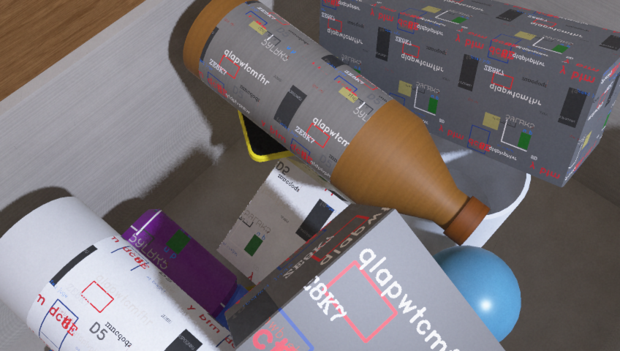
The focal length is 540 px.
From where this photo was taken, how far away is the bottle at column 327, row 114? Tell me briefly.

Around 13.0 in.

Depth of the spot at pixel column 528, row 202 from the viewer? Tell me briefly.

21.0 in.

Work out which of the spot at pixel column 112, row 268 and the spot at pixel column 567, row 262 is closer to the camera. Tell me briefly.

I'd say the spot at pixel column 112, row 268.

Which of these two is further from the camera: the spot at pixel column 478, row 38, the spot at pixel column 6, row 87? Tell me briefly.

The spot at pixel column 6, row 87, I'd say.

How far are the bottle at column 327, row 114 and the spot at pixel column 423, row 205 from each other? Tell me briefly.

It's about 3.2 in.

What's the 3D distance the spot at pixel column 567, row 262 to the spot at pixel column 112, row 268? Tell me briefly.

Approximately 15.8 in.

At what distance from the camera does the spot at pixel column 423, row 205 appear? Tell me briefly.

Looks like 13.0 in.

Depth reading at the spot at pixel column 115, row 259? Tell me briefly.

12.8 in or so.

